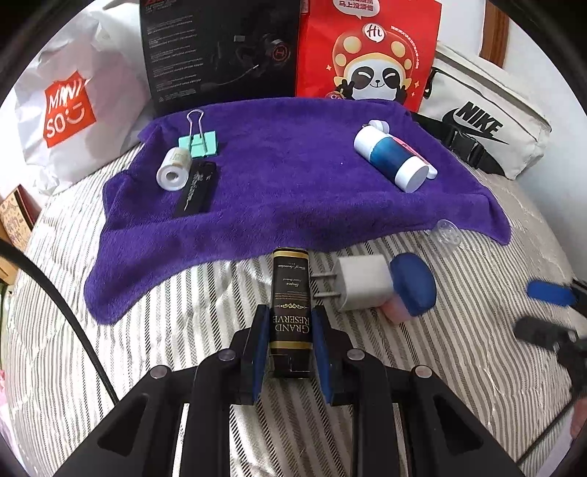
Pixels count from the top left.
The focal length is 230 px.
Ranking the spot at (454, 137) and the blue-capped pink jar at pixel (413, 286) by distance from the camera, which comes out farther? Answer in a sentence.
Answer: The spot at (454, 137) is further away.
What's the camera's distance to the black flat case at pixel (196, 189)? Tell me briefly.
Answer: Roughly 16.3 centimetres.
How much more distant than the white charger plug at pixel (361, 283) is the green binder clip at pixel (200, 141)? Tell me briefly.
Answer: Roughly 8.7 centimetres.
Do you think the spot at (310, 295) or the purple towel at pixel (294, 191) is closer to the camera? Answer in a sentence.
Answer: The spot at (310, 295) is nearer the lens.
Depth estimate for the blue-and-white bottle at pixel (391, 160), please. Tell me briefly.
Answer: Maybe 17.7 centimetres.
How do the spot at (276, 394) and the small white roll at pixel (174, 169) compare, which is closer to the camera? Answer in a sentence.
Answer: The nearer one is the spot at (276, 394).
